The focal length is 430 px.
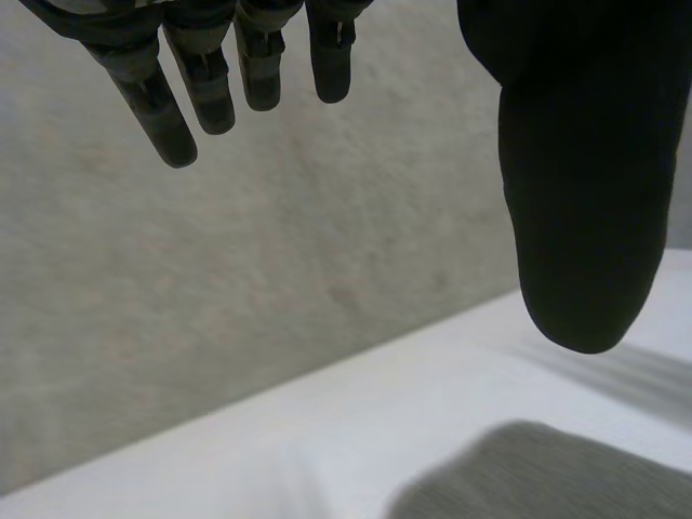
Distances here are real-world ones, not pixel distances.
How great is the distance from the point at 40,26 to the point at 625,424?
822 millimetres

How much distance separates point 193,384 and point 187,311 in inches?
4.47

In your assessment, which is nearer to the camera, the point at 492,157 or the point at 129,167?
the point at 129,167

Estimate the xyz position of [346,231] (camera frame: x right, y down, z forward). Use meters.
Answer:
(-0.001, -0.052, 0.703)

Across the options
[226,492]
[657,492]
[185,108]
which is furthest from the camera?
[185,108]

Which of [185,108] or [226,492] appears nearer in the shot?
[226,492]

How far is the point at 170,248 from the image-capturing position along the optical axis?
0.621 m

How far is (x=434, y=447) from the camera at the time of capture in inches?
17.44

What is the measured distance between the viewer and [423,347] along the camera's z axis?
0.687 metres

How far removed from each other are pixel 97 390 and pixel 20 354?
11.1 centimetres

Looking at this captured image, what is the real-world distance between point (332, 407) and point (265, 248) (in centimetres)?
25.9

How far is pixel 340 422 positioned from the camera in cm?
54.2

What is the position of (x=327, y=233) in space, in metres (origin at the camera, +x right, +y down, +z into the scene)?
(-0.032, -0.049, 0.693)

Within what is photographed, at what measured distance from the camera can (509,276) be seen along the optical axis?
81.4 centimetres

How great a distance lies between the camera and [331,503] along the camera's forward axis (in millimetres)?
404

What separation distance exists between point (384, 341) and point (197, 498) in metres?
0.382

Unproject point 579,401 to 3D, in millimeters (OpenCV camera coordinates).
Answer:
(249, 149, 452)

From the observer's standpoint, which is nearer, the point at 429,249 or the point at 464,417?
the point at 464,417

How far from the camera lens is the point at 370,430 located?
50.7cm

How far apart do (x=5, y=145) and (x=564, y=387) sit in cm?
75.5

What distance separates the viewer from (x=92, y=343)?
600 mm

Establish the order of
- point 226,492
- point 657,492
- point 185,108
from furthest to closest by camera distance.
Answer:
point 185,108 > point 226,492 > point 657,492

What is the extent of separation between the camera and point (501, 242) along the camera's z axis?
0.801 m
